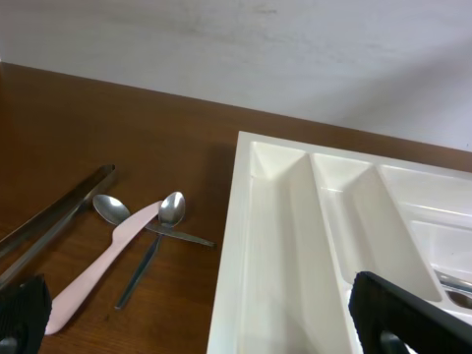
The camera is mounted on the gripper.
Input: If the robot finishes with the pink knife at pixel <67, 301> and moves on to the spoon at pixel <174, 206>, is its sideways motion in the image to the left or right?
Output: right
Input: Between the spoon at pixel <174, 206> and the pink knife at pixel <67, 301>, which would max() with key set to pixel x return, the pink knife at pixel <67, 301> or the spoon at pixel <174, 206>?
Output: the spoon
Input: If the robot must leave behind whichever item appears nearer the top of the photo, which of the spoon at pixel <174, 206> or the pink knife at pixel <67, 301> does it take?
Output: the pink knife
